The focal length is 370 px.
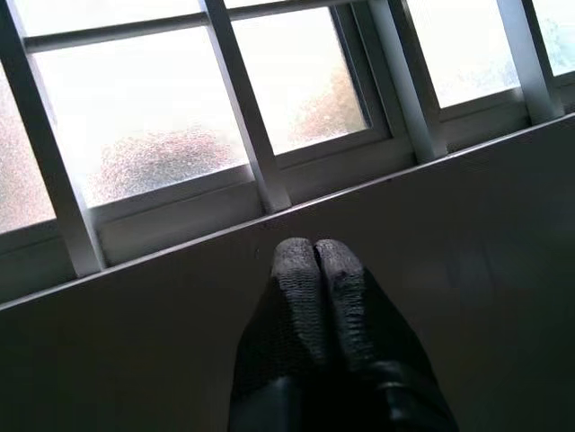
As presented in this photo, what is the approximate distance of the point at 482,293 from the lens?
0.341m

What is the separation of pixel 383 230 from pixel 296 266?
0.243 m

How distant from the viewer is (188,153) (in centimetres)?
36.0

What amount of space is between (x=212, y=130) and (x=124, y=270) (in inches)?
6.94

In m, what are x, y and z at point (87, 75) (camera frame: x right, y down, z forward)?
(-0.186, -0.128, 0.333)

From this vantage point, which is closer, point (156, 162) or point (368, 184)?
point (368, 184)

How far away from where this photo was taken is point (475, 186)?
0.343 metres

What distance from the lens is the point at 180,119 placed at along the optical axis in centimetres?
35.9

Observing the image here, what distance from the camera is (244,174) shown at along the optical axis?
0.364m

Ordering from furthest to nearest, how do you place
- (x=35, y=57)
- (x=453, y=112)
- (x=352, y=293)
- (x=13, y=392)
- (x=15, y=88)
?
(x=453, y=112), (x=35, y=57), (x=15, y=88), (x=13, y=392), (x=352, y=293)

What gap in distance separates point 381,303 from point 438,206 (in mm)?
283

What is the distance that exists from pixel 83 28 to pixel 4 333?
26.3cm

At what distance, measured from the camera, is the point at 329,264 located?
82 millimetres

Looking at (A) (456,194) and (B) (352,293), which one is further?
(A) (456,194)

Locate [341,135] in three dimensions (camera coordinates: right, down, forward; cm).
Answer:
(5.8, -9.1, 41.7)

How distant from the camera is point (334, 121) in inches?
16.39

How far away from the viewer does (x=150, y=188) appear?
346 millimetres

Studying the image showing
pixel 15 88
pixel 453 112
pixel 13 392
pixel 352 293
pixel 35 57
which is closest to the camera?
pixel 352 293

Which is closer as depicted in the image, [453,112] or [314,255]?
[314,255]

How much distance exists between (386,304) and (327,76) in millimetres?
390

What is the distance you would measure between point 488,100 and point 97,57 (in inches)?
17.91

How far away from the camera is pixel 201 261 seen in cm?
26.2

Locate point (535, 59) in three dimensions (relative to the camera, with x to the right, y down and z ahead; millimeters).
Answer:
(311, -196, 460)
